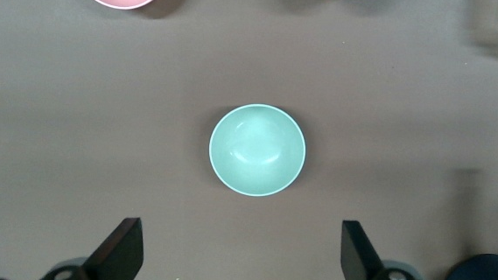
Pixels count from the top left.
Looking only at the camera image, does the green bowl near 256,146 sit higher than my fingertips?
yes

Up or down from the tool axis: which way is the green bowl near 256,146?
down

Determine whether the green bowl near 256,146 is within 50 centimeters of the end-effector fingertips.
yes

